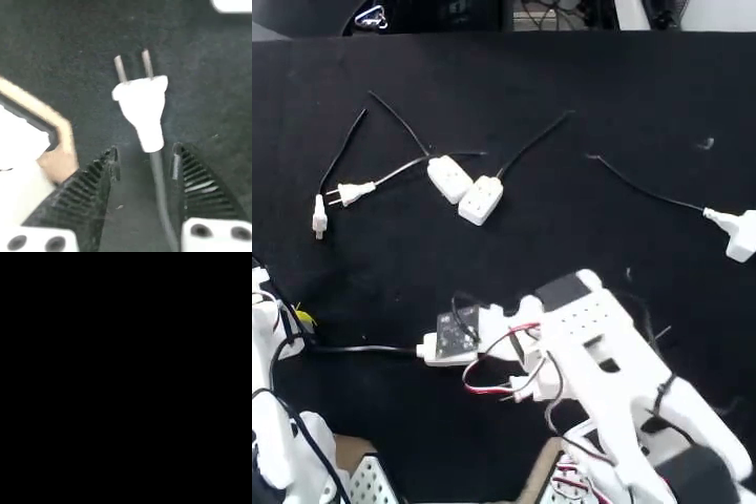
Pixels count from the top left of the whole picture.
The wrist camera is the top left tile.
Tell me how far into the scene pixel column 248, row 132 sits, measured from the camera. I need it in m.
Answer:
0.120 m
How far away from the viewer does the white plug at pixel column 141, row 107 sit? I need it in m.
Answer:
0.114 m
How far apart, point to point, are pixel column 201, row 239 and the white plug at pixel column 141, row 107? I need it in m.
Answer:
0.062 m
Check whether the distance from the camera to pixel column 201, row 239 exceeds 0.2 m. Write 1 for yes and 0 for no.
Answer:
0
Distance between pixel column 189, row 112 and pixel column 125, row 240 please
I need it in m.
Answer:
0.126 m
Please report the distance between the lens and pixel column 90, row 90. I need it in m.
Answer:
0.127 m
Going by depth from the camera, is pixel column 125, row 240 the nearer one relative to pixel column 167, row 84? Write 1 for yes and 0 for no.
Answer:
0
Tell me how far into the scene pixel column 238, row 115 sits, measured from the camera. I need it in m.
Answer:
0.116 m
